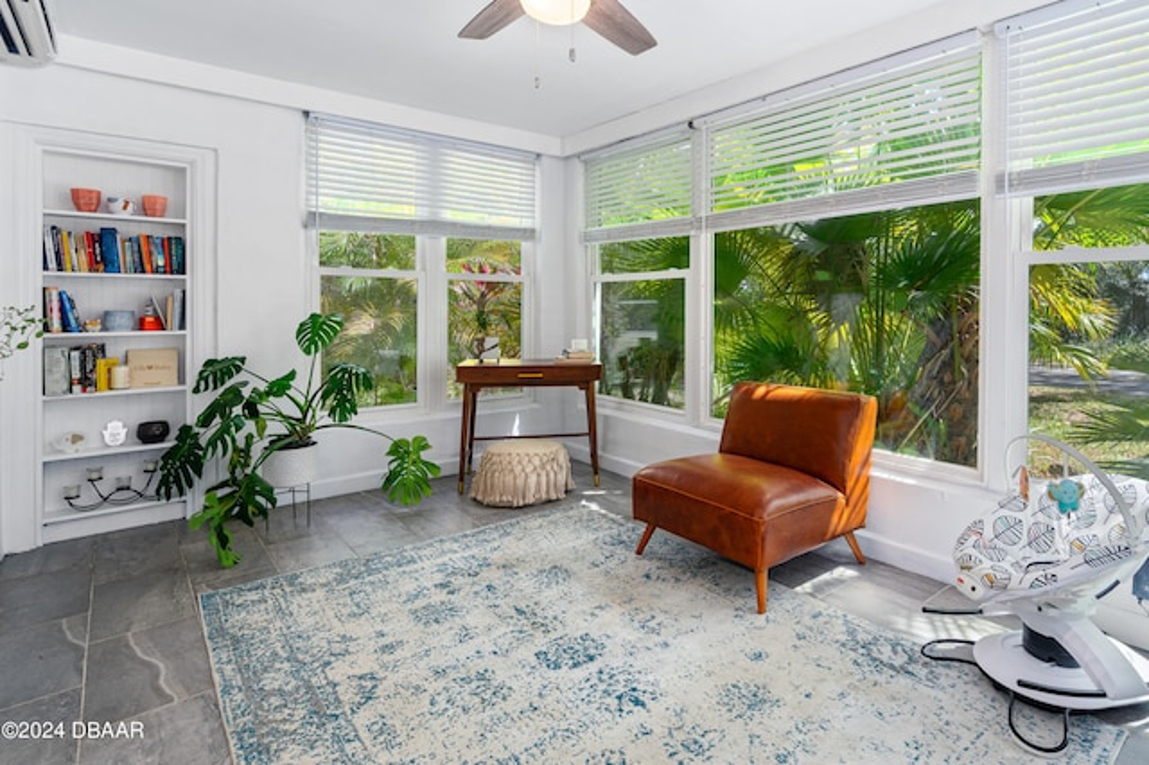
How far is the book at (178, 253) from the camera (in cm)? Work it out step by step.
Edge pixels: (176, 236), (177, 274)
Physical size ~ 22.0 cm
Size in pixels = sqrt((177 - 176)**2 + (274 - 236)**2) = 38 px
Focal length ~ 630 px
Depth = focal length * physical size / size in pixels = 630 * 22.0 / 38 = 364.7 cm
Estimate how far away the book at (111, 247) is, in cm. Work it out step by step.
Edge pixels: (108, 227), (112, 273)
Physical size ~ 24.7 cm
Size in pixels = sqrt((112 - 108)**2 + (273 - 227)**2) = 46 px
Depth = focal length * physical size / size in pixels = 630 * 24.7 / 46 = 338.3 cm
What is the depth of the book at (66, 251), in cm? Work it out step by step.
Edge pixels: (64, 230), (69, 272)
Physical size ~ 21.9 cm
Size in pixels = sqrt((69 - 64)**2 + (272 - 230)**2) = 42 px
Depth = focal length * physical size / size in pixels = 630 * 21.9 / 42 = 328.5 cm
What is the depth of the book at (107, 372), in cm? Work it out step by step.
Edge pixels: (106, 357), (106, 391)
Physical size ~ 18.3 cm
Size in pixels = 391 - 357 = 34 px
Depth = focal length * physical size / size in pixels = 630 * 18.3 / 34 = 339.1 cm
